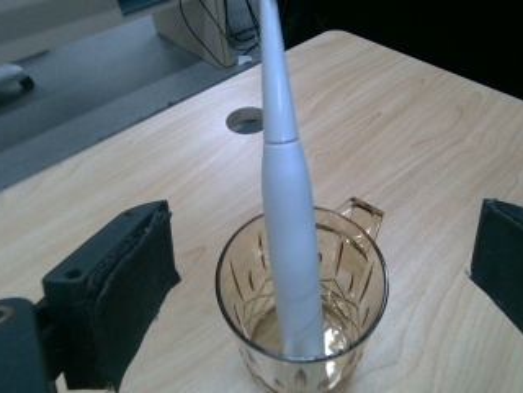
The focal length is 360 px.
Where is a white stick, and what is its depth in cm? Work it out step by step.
Location: (288, 195)
Opposite edges: (263, 181), (308, 176)
Span in the image = sqrt((308 - 263)^2 + (181 - 176)^2) = 45 px
Actual span ≈ 2.0 cm
Distance from the camera = focal length * actual span / span in the image = 360 * 2.0 / 45 = 16.0 cm
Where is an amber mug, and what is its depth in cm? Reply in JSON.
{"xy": [350, 257], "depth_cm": 19.2}
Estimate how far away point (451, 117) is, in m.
0.390
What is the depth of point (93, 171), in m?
0.346
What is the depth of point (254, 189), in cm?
32.6
